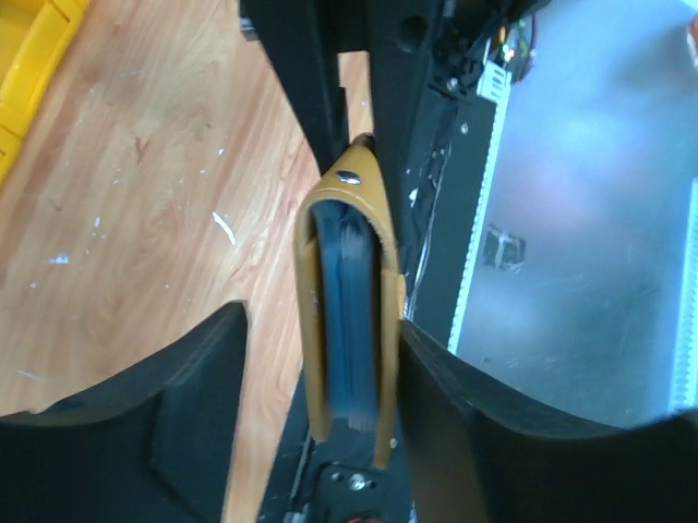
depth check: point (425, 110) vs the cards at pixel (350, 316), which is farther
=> point (425, 110)
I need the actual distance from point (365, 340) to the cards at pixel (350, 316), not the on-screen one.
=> 0.008 metres
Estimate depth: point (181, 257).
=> 0.404 metres
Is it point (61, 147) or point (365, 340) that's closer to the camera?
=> point (365, 340)
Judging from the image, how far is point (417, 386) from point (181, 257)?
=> 0.337 metres
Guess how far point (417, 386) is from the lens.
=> 0.110 metres
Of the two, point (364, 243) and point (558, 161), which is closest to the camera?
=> point (364, 243)
